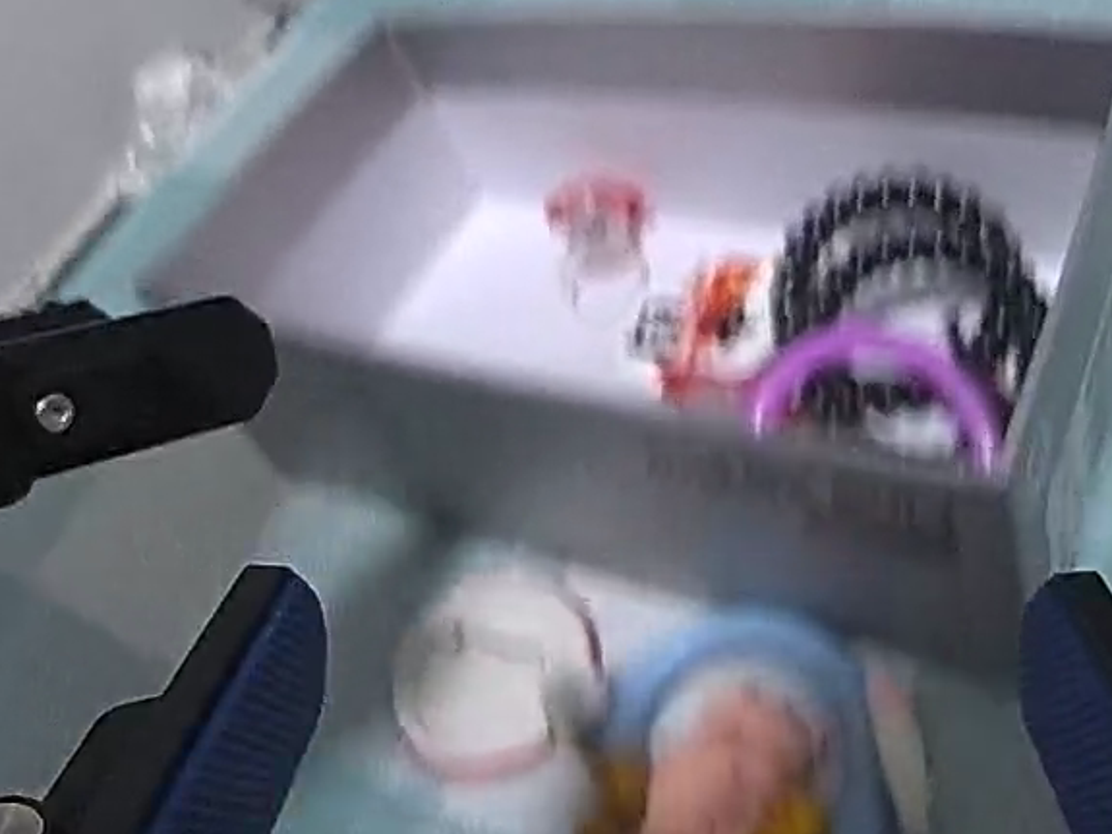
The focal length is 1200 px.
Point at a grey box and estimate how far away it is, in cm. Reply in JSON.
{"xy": [381, 227], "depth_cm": 28.9}
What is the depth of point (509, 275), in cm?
29.3
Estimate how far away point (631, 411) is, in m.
0.17
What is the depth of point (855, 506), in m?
0.16
